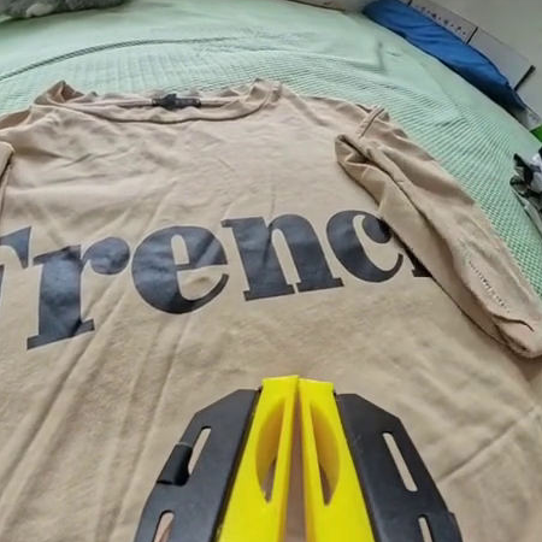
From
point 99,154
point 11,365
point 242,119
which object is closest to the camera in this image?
point 11,365

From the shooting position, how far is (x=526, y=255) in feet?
1.118

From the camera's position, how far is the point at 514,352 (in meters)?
0.235

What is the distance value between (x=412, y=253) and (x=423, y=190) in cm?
10.3

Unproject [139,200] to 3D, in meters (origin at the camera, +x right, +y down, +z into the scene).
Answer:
(-0.096, -0.056, 0.249)

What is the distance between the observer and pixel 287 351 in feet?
0.650

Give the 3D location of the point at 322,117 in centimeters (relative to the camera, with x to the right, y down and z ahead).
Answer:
(5.4, -18.3, 39.1)

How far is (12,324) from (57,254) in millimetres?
54

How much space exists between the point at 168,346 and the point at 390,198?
0.735ft

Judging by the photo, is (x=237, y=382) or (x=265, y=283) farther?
(x=265, y=283)

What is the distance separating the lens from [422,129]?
46.5 cm

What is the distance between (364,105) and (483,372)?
36.8 cm

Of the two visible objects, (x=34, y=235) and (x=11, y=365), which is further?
(x=34, y=235)

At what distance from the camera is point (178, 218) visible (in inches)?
9.62

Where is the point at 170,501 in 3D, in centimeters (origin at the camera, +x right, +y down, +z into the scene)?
(-2.6, 5.2, 6.6)

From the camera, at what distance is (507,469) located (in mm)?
168

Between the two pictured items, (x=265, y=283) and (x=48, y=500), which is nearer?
(x=48, y=500)

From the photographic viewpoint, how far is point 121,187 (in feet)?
0.836

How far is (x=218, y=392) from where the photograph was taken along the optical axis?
17.4 cm

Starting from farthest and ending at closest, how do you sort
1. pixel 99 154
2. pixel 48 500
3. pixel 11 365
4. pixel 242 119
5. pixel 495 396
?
pixel 242 119, pixel 99 154, pixel 495 396, pixel 11 365, pixel 48 500

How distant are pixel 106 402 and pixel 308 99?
0.402 metres

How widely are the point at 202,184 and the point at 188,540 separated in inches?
9.91

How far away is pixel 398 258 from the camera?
26.5 cm
